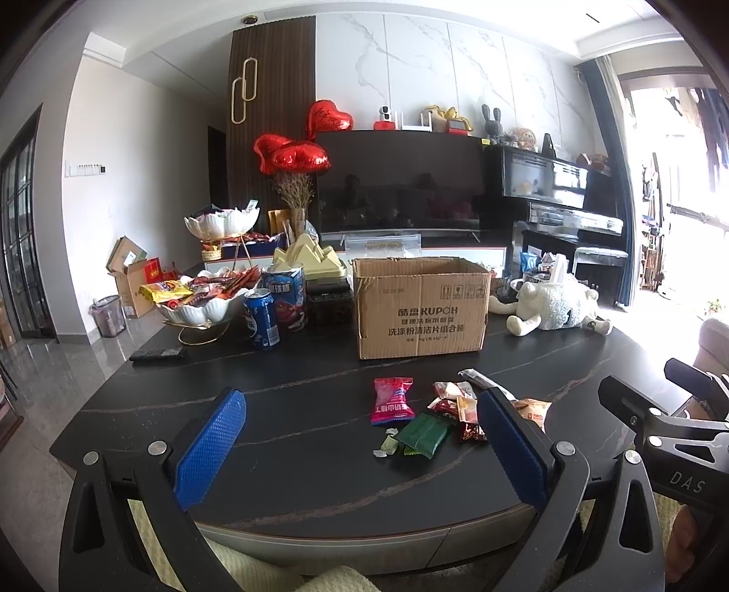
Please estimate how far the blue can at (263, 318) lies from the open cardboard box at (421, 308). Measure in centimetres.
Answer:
about 29.1 centimetres
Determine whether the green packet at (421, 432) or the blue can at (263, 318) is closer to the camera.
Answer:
the green packet
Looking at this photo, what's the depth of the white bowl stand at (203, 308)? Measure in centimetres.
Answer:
about 48.1 centimetres
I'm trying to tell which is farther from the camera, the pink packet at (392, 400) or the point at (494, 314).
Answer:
the point at (494, 314)
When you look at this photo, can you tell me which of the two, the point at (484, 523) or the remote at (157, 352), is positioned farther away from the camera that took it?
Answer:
the remote at (157, 352)
